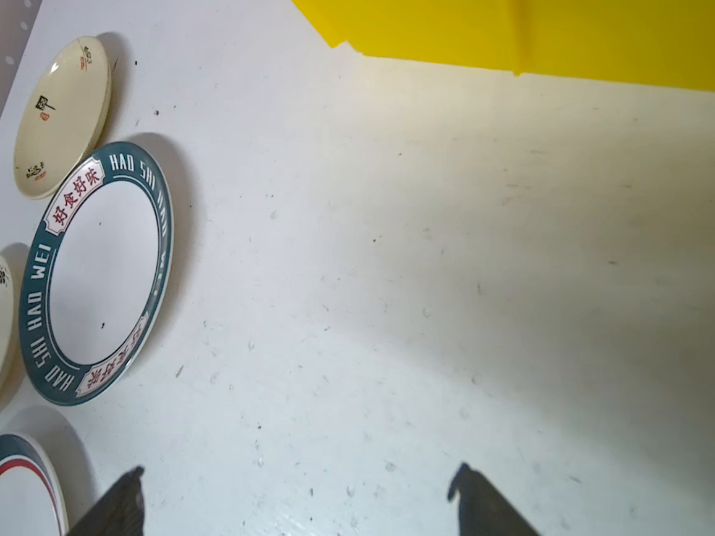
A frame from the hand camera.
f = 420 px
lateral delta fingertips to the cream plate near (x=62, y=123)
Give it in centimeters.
left by 23.7 cm
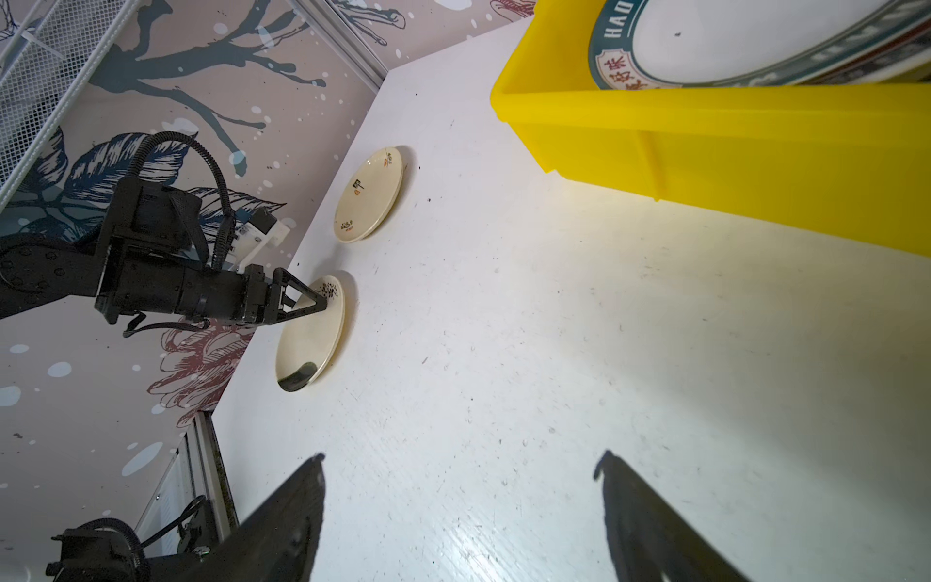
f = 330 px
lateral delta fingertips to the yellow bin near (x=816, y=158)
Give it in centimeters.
right by 14.3 cm
